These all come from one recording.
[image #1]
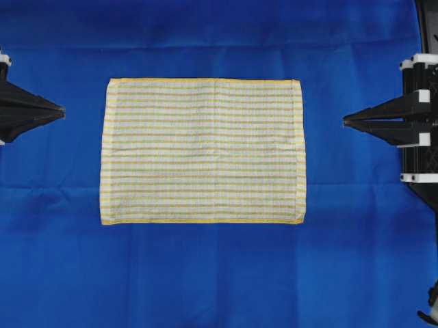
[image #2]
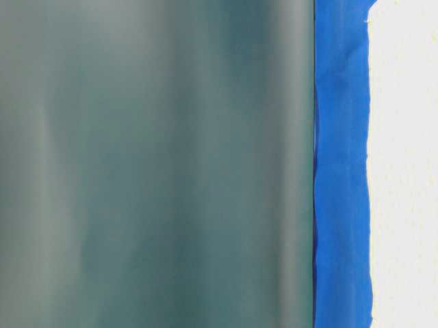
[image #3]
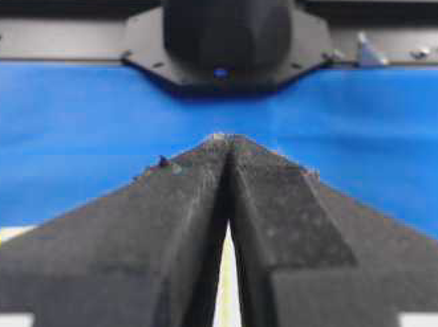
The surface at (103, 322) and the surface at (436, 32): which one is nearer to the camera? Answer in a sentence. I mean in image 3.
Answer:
The nearer one is the surface at (103, 322).
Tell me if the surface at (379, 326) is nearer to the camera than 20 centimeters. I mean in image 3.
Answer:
yes
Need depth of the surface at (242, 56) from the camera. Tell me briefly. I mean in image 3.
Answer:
Around 76.6 centimeters.
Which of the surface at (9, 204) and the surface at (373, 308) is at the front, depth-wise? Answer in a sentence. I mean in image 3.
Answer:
The surface at (373, 308) is in front.
